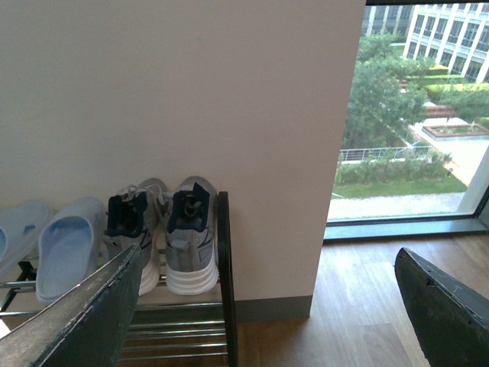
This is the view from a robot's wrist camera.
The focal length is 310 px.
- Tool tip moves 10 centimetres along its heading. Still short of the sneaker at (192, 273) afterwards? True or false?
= True.
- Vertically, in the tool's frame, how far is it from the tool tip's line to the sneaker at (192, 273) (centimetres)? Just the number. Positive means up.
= -29.3
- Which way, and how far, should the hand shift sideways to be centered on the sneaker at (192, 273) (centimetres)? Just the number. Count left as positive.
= 9.2
